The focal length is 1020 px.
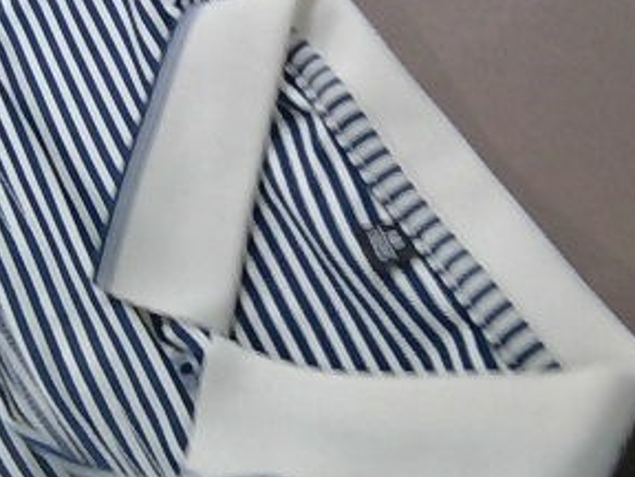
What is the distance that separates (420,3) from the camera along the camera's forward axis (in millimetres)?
320

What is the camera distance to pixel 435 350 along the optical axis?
0.28 metres

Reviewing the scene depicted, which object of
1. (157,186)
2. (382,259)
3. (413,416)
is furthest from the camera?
(157,186)

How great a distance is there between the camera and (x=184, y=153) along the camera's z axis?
1.009 feet

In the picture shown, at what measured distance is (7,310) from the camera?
1.010 feet

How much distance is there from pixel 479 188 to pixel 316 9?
0.07 meters

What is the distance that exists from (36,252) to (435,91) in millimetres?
131

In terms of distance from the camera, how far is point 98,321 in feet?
0.99

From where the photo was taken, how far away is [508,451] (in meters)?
0.25

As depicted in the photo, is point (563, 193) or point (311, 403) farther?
point (563, 193)

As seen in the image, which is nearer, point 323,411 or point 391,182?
point 323,411

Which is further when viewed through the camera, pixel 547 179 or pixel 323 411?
pixel 547 179

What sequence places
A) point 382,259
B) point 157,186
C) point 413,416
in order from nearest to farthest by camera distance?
point 413,416 < point 382,259 < point 157,186

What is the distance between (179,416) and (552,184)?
12.5 centimetres

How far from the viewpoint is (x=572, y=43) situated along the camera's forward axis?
306 mm

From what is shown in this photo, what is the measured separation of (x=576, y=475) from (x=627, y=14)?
13.7 cm

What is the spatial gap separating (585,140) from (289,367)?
4.22 inches

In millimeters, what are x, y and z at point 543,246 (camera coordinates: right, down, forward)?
(60, 2, 275)

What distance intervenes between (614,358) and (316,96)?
111 millimetres

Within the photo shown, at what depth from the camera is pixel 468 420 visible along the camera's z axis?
256 millimetres

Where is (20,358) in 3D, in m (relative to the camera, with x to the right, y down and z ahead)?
(-0.090, 0.037, 0.304)

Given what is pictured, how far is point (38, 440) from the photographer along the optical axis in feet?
0.97

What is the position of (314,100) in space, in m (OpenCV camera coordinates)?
(-0.001, -0.040, 0.301)
